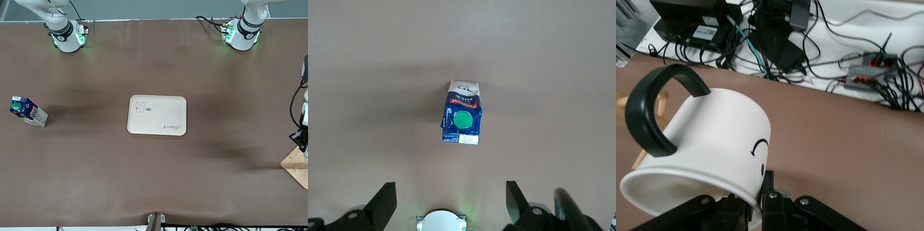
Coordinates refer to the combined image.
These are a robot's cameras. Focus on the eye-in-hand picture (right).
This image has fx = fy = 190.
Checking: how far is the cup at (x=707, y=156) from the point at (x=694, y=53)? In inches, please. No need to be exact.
25 inches.
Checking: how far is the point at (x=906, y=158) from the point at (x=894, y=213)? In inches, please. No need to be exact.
5 inches.
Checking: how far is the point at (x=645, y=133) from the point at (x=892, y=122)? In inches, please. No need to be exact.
21 inches.
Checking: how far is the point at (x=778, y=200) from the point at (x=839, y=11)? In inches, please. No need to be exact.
29 inches.
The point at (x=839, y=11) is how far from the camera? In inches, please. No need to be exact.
26 inches.
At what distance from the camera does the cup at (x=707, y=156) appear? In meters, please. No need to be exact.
0.11 meters.
